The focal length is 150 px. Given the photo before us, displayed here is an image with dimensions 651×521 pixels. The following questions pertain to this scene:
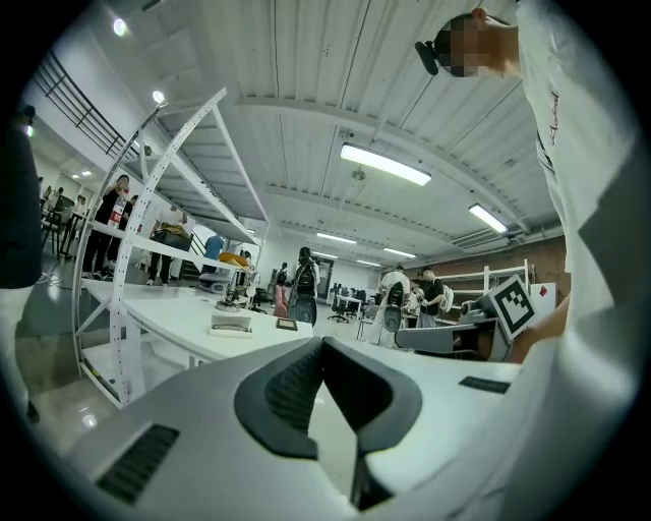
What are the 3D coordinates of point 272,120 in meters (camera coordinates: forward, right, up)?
(1.563, -0.667, 1.817)

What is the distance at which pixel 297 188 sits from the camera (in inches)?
122.15

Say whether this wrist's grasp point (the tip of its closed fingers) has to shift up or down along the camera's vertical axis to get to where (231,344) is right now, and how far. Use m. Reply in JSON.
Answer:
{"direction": "down", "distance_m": 0.234}

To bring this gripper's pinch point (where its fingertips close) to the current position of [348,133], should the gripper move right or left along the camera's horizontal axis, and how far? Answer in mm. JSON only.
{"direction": "right", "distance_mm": 320}

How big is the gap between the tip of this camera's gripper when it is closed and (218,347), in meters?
0.476

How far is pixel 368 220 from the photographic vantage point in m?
3.825

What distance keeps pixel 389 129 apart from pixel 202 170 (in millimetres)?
2025

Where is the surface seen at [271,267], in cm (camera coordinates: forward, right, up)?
(478.7, -166.5, -28.3)

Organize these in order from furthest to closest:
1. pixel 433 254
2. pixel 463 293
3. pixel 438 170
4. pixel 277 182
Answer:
pixel 433 254 > pixel 463 293 > pixel 277 182 > pixel 438 170

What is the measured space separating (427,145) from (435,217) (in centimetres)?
203.4

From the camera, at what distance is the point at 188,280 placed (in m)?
3.477

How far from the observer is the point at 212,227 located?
1666 millimetres

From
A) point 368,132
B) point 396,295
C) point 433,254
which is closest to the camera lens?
point 368,132

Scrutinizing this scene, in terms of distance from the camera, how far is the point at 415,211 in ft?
9.685

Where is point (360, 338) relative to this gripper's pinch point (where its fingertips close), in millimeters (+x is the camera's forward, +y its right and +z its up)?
(2941, 808, -1681)

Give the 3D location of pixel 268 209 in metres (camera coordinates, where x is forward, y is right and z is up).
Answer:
(4.004, -1.514, 1.363)

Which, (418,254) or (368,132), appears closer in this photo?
(368,132)

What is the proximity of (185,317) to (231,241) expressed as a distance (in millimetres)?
2104

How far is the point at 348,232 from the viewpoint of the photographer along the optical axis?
4649 mm

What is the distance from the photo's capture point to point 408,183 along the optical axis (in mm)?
2268

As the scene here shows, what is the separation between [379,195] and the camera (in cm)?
279.5

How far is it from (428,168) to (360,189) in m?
1.263

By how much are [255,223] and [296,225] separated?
137.3 centimetres

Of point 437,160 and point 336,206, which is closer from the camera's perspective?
point 437,160

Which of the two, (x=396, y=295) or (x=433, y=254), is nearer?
(x=396, y=295)

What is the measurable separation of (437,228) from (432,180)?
6.031 feet

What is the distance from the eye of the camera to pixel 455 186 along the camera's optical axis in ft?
6.344
